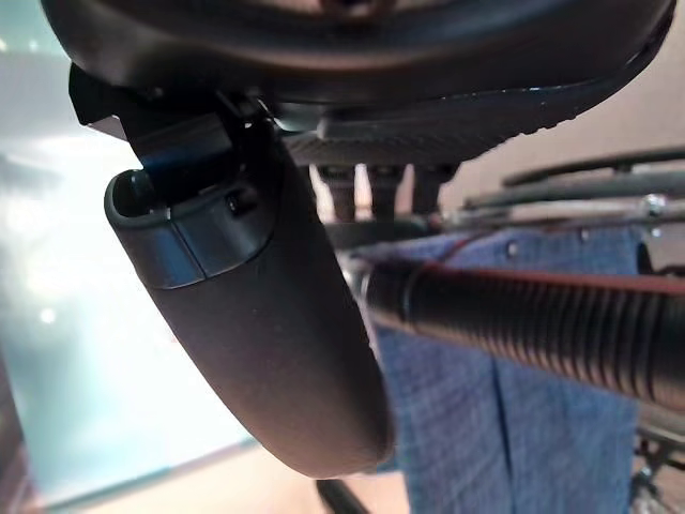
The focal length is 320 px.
Tell me the distance between the camera and the surface at (243, 292). Give it in millimeters. A rough figure will do. Leave out the unit.
Answer:
63
How far from the camera would you say the surface at (321, 319) is? Give it in millimeters. A rough figure will do. Leave out the unit.
Answer:
70
Is the surface at (443, 478) nearer the camera than the surface at (420, 145), or is it the reverse?
Answer:
surface at (420, 145)
Tell me how far it is between the surface at (321, 319) and the surface at (208, 275). Give it in millimeters. A rough figure will do. Leave out the unit.
Answer:
25
What's the range from the camera to the surface at (387, 155)? Give it in millimeters. A rough figure will do. Leave out the unit.
Answer:
90
